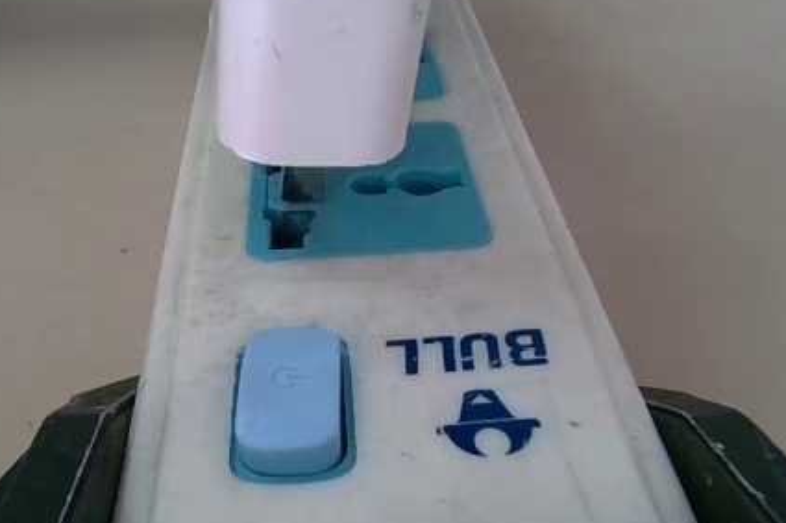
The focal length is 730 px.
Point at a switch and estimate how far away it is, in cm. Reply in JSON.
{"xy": [289, 398], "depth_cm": 7.4}
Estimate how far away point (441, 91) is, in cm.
12.4
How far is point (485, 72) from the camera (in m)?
0.129
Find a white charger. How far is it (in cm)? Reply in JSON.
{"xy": [322, 15], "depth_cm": 7.3}
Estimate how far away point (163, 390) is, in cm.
8.0
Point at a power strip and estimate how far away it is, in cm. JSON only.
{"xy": [385, 422], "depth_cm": 7.5}
